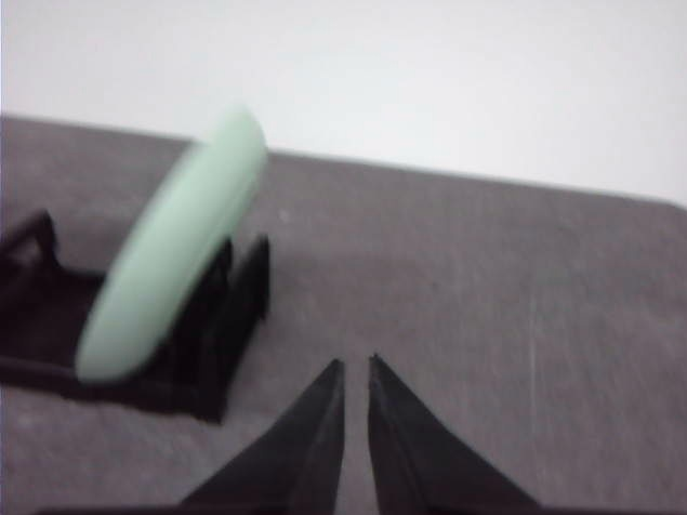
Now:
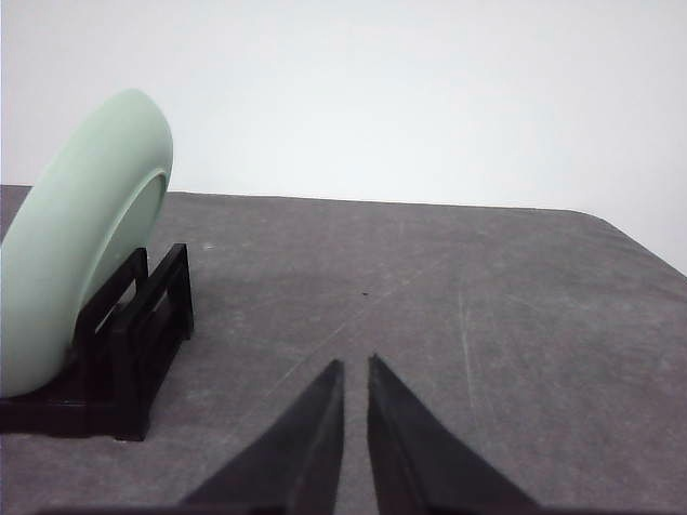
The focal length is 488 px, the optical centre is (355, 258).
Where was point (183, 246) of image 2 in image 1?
[265, 236]
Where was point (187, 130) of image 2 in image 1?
[272, 88]
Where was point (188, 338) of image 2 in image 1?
[264, 318]
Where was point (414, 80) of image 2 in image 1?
[513, 48]
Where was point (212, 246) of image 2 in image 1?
[290, 215]
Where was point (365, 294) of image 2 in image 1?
[434, 286]
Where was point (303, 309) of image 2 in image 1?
[372, 298]
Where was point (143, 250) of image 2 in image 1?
[229, 237]
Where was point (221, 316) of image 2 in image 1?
[294, 297]
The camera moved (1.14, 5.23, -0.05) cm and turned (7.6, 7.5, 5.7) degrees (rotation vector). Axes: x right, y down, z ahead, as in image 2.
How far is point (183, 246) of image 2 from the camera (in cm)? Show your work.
Same point in image 1: (265, 236)
Lens distortion: small
Corrected for the turn = (265, 236) rotated by (-7.6, -7.5, -5.7) degrees = (198, 314)
Parallax in y = 314 - 246 = 68 px
Pixels from centre = 314 - 258 = 56 px
Depth = (focal length * move down - pixels from centre * move ahead) / parallax = (488 * 5.23 - 56 * (-0.05)) / 68 = (2552.24 - (-2.8)) / 68 = 2555.04 / 68 = 37.6 cm
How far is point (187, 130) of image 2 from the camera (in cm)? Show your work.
Same point in image 1: (272, 88)
Lens distortion: small
Corrected for the turn = (272, 88) rotated by (-7.6, -7.5, -5.7) degrees = (195, 166)
Parallax in y = 166 - 130 = 36 px
Pixels from centre = 166 - 258 = -92 px
Depth = (focal length * move down - pixels from centre * move ahead) / parallax = (488 * 5.23 - (-92) * (-0.05)) / 36 = (2552.24 - 4.6) / 36 = 2547.64 / 36 = 70.8 cm
